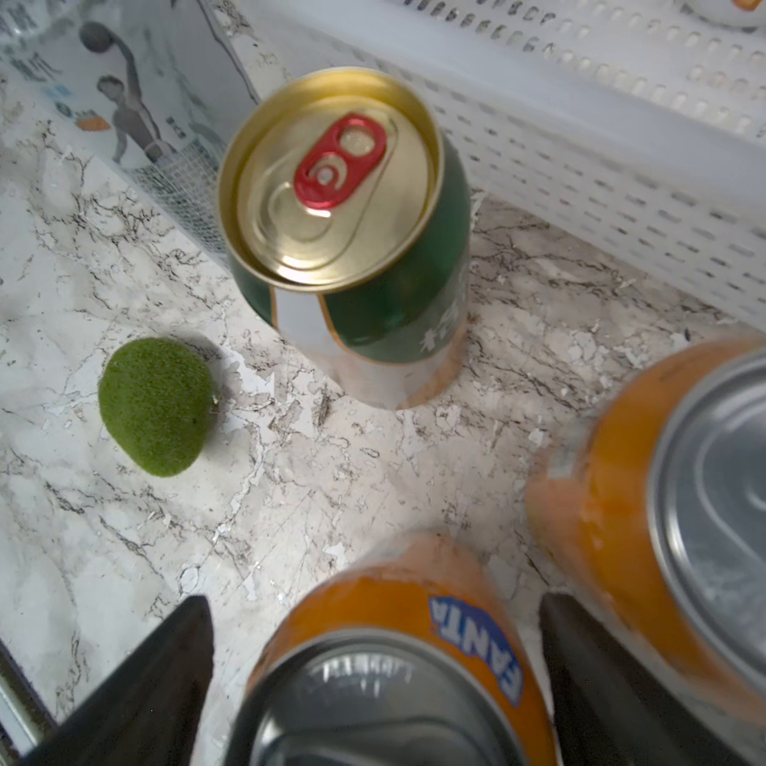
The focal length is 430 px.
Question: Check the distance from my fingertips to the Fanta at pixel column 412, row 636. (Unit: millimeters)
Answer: 28

